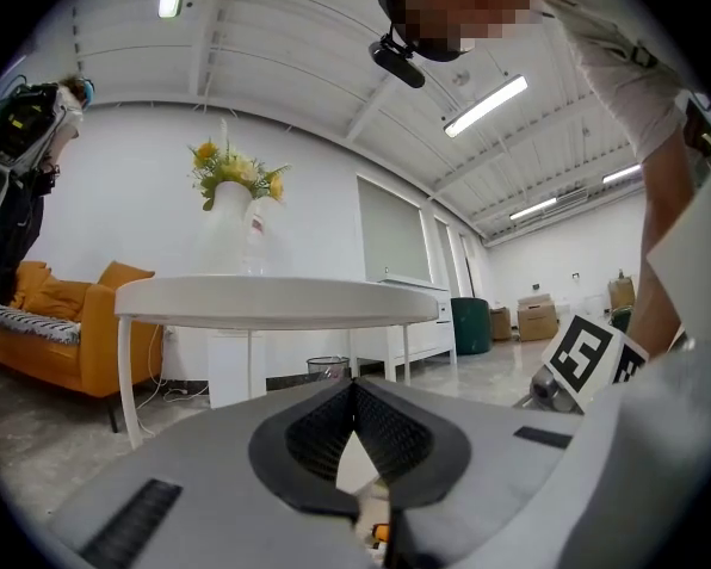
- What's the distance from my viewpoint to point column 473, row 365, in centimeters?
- That's 141cm.
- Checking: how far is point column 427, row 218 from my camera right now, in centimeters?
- 317cm from the camera.
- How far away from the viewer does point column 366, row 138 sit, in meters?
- Point column 366, row 138 sits about 2.20m away.
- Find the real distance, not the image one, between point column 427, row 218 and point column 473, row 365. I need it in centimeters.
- 268cm or so.
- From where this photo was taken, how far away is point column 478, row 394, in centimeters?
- Its depth is about 78cm.
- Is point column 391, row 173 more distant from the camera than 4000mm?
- No.
